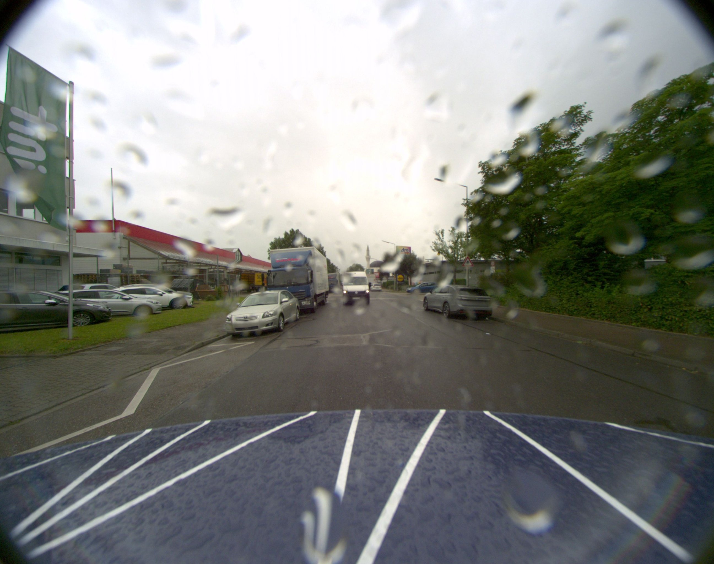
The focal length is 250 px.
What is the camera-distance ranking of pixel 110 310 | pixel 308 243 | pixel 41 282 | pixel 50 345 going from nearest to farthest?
1. pixel 50 345
2. pixel 110 310
3. pixel 41 282
4. pixel 308 243

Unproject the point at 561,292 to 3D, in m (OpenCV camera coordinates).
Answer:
(8.35, 0.33, 10.30)

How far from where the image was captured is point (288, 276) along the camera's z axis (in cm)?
1426

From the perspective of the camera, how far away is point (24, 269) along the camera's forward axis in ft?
51.3

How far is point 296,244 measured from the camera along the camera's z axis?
40586 millimetres

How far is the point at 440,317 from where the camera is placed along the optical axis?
12.2 metres

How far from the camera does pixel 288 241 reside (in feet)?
134

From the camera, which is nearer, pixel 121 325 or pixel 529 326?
pixel 529 326

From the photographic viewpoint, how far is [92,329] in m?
9.11

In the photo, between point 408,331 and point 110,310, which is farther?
point 110,310

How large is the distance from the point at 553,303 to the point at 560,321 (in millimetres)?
1019

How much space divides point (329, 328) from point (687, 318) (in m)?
10.1

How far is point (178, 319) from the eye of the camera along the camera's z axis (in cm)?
1154

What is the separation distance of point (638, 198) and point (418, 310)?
987 centimetres

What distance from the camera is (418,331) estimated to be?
28.0ft

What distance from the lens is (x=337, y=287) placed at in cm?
4526

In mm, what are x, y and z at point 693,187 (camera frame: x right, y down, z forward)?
(8981, -2595, 6721)

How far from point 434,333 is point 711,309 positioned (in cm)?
646

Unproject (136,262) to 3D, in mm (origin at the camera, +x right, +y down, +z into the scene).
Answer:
(-26948, -2780, 30474)

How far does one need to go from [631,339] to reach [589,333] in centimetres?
88

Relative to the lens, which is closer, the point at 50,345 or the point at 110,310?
the point at 50,345

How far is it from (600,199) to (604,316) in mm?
3904

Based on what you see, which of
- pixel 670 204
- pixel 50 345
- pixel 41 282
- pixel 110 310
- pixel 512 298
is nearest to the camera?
pixel 50 345
